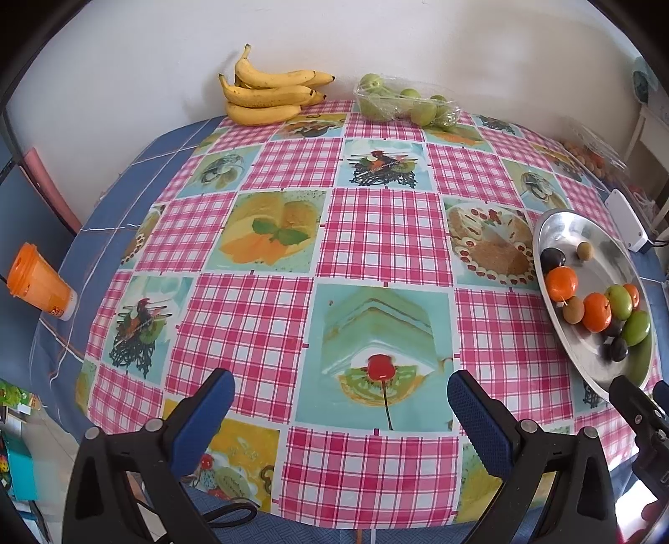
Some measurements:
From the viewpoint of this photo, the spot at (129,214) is 32 cm away.
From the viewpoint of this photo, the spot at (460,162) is 30 cm away.
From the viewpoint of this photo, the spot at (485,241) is 23 cm away.
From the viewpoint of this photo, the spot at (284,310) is 21 cm away.
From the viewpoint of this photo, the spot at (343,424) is 16 cm away.
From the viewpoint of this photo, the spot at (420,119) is 34 cm away.
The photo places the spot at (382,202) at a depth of 26 cm.
